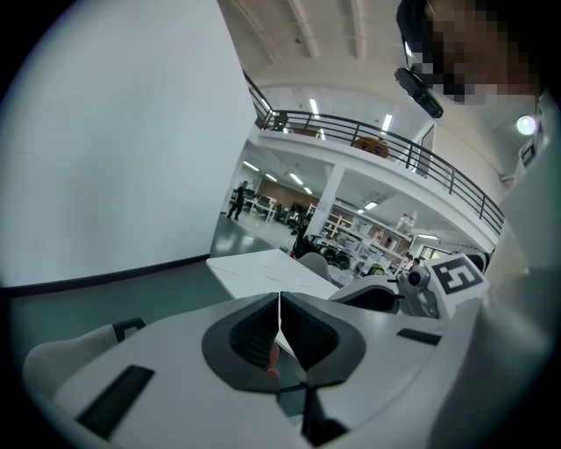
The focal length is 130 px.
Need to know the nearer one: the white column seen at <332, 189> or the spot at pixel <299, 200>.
white column seen at <332, 189>

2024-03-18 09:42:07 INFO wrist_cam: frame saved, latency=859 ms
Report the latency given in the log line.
859 ms

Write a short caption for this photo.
Gripper view of a busy open workspace

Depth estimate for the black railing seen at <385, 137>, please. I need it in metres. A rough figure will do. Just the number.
2.6

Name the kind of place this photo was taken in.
A large indoor lab or workshop

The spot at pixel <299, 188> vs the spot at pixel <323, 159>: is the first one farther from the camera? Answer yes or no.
yes

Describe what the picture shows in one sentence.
A fisheye view past a black two-fingered gripper shows a white table, a plain white wall and a large open workspace with a railed balcony above.

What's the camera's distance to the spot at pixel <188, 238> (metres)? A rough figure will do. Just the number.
1.4

